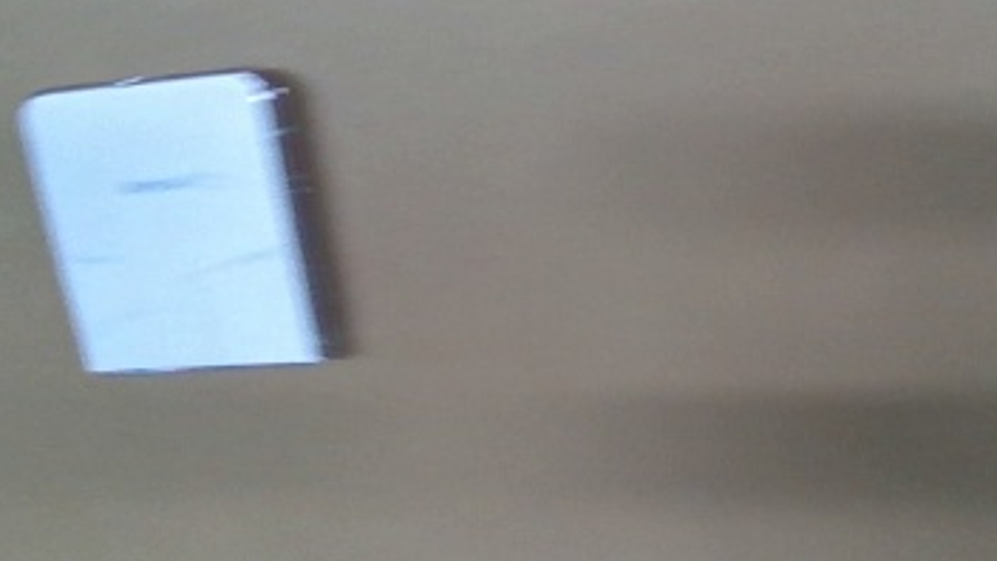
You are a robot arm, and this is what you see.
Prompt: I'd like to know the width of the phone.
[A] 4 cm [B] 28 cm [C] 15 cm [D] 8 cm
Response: D

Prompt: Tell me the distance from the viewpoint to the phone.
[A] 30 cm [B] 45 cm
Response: A

